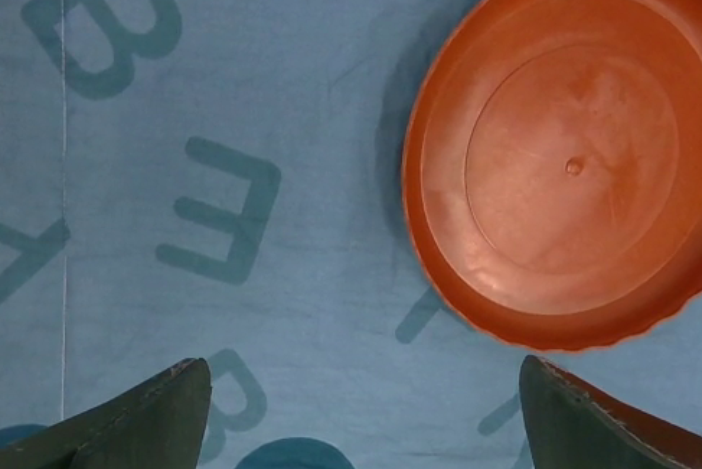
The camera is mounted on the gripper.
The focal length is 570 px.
Report the depth value at the orange plate at (590, 140). Report lengths in centimetres. Answer: 26.1cm.
lateral delta fingertips to the orange plate at (590, 140)
Report lengths in centimetres. Answer: 10.5cm right.
